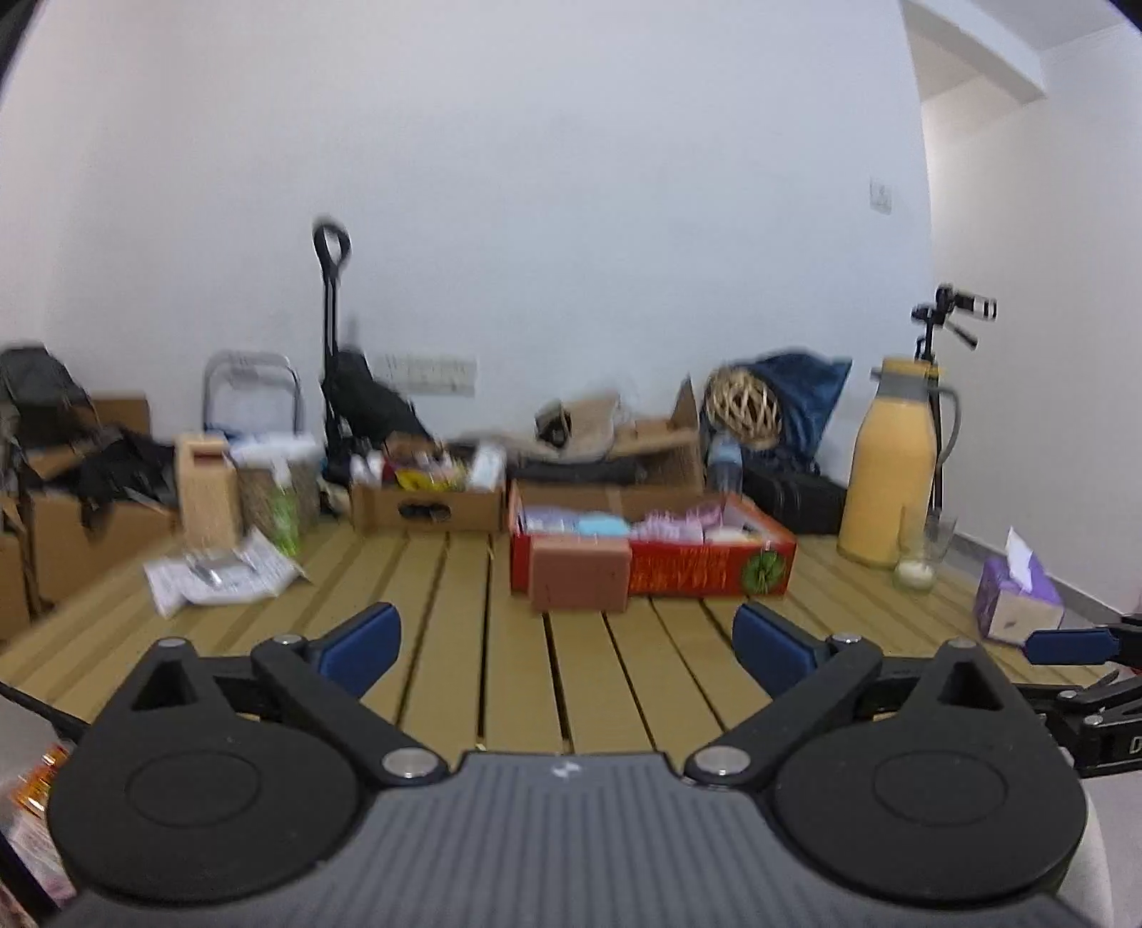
1. Estimate where the yellow thermos jug is relative to the camera in 3D, returning x, y, z in millimetres with axes x right, y down, z forward.
(461, -7, 660)
2. Locate the wrapped packet in 3D relative to the camera. Output x, y, z in millimetres, where the axes are x right, y down, z forward.
(-386, 113, 483)
